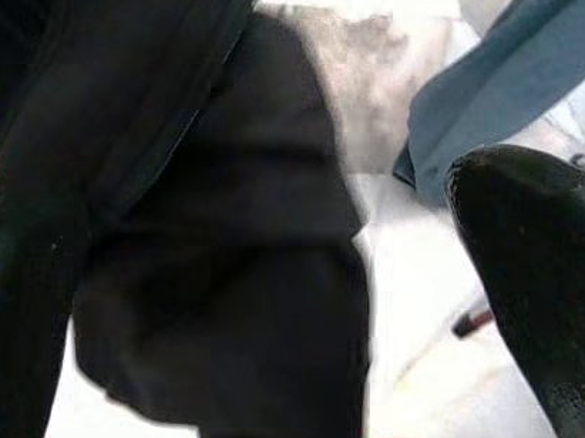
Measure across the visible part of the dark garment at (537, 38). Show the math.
Actual span ≈ 9.5 cm
Opposite edges: (509, 5), (577, 84)
Apparent span = √((577 - 509)² + (84 - 5)²) = 104 px
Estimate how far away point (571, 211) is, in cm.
7.3
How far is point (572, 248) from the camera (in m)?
0.072
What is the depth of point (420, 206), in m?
0.867
